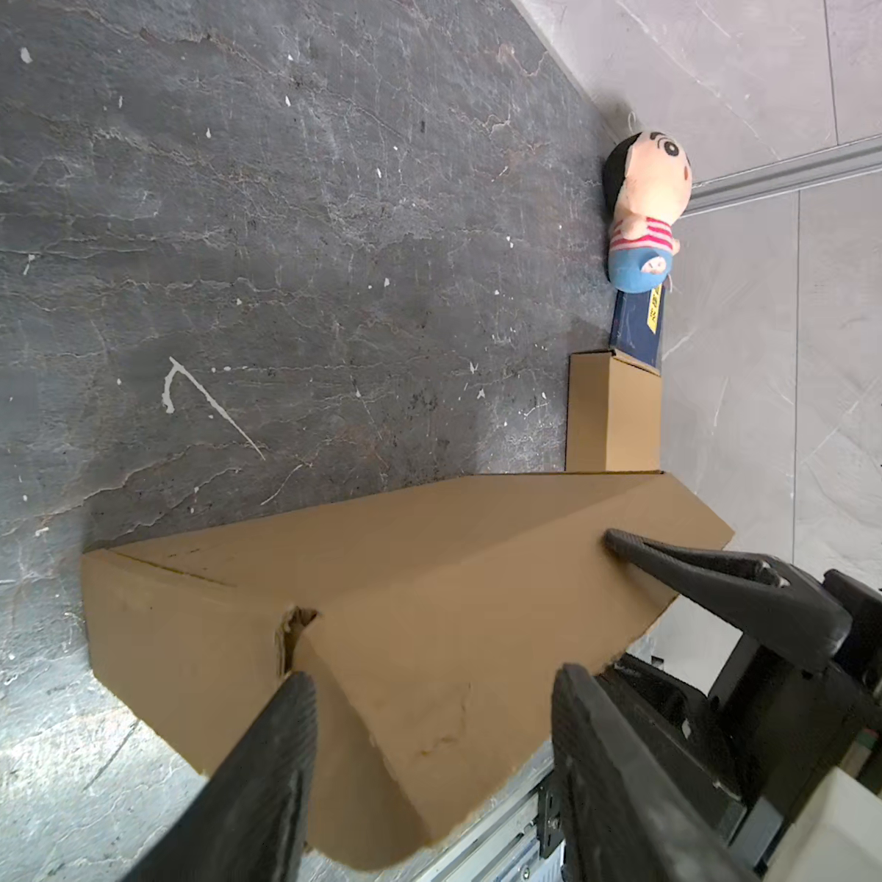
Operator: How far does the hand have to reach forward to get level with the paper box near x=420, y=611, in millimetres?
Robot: 32 millimetres
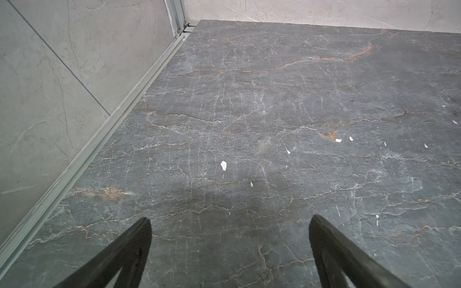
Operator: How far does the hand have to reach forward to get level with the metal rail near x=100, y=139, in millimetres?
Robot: 177 millimetres
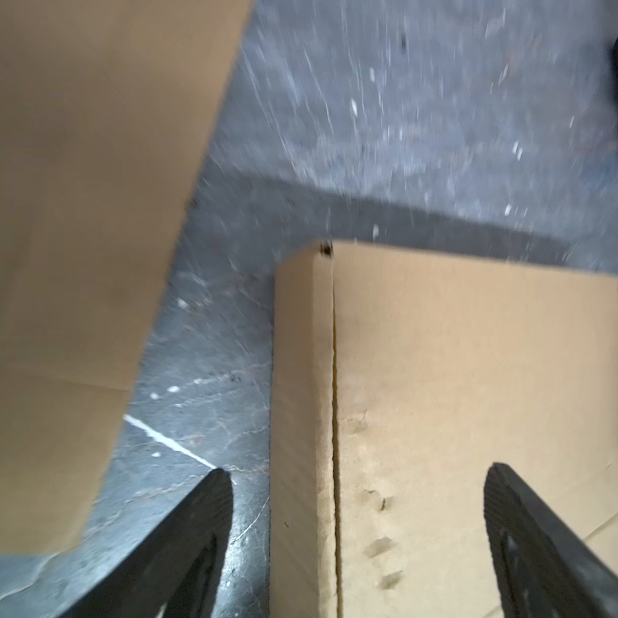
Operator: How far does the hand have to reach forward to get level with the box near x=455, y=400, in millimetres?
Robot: 67 millimetres
